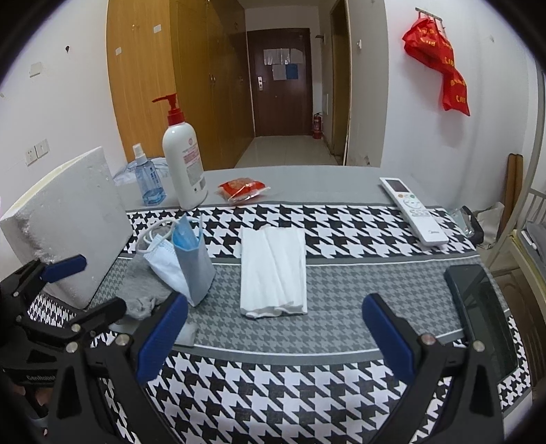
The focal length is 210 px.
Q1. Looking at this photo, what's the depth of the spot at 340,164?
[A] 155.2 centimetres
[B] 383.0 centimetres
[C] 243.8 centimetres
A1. C

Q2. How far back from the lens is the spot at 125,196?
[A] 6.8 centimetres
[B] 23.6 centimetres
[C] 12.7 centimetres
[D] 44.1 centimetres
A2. D

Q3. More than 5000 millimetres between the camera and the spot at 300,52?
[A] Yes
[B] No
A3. B

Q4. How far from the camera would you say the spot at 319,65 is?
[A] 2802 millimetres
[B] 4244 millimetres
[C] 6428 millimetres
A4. A

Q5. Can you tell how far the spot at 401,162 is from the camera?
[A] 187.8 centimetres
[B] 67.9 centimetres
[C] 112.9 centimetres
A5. C

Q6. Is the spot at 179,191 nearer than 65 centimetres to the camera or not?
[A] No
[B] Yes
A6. B

